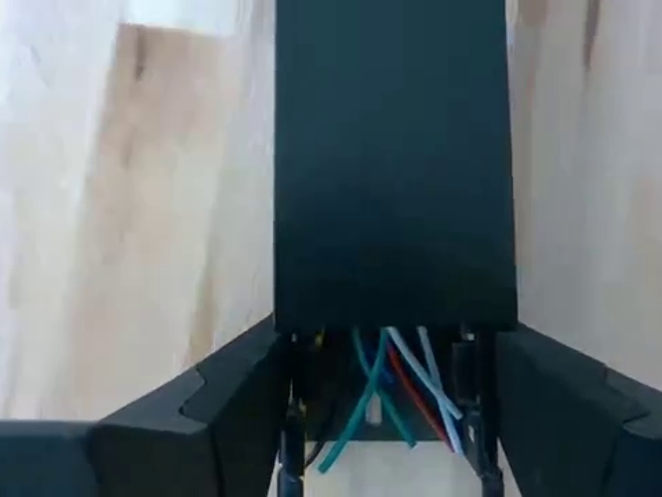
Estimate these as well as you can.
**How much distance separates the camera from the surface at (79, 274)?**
14.9 cm.

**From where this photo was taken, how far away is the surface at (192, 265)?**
14.9 cm.

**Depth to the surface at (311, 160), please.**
9.0 cm.

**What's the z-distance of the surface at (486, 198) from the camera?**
8.7 cm.

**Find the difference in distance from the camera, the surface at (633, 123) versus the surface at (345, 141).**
6.7 cm.

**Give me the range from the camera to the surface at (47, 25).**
15.8 cm.

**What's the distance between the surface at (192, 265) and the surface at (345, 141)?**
8.2 cm.

